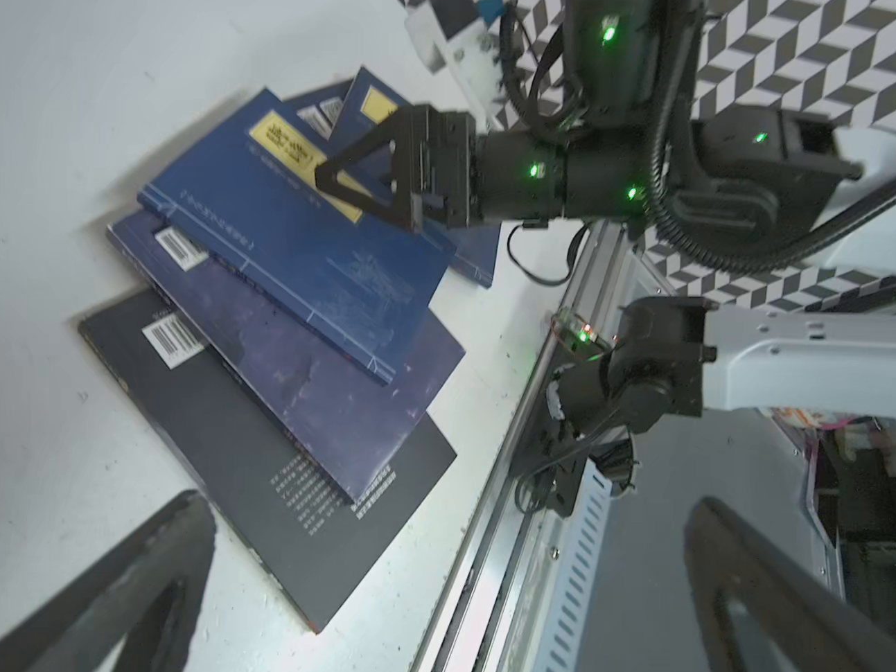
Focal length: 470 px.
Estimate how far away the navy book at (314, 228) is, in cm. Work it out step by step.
Real size ≈ 19.9 cm
Edges: (197, 141), (427, 312)
Size in the image = sqrt((427 - 197)^2 + (312 - 141)^2) = 287 px
Distance = focal length * real size / size in the image = 470 * 19.9 / 287 = 32.6 cm
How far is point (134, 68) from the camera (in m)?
0.361
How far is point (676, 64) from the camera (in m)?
0.215
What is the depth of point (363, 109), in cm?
42.1
